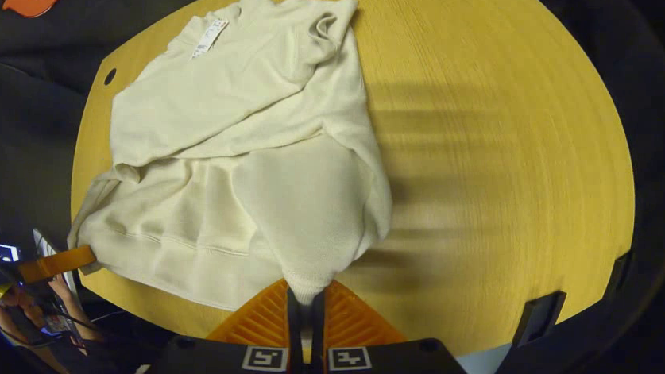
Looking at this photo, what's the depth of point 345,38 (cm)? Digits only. 28.5
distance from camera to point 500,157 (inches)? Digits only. 9.4
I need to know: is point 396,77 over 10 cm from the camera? Yep.
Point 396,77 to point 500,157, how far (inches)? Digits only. 6.4
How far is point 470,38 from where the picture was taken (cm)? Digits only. 25.6
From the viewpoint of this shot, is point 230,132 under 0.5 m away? Yep.
